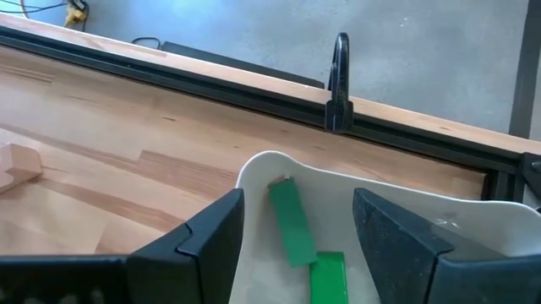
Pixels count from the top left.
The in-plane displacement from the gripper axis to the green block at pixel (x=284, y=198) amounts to 0.3 centimetres left and 6.9 centimetres down.
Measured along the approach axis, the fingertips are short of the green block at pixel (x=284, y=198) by 12.1 centimetres.
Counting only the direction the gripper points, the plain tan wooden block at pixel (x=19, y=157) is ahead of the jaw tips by 16.6 centimetres.
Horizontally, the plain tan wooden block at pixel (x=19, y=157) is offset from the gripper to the left.
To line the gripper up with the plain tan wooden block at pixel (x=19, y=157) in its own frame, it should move 27.6 centimetres left and 4.8 centimetres down.
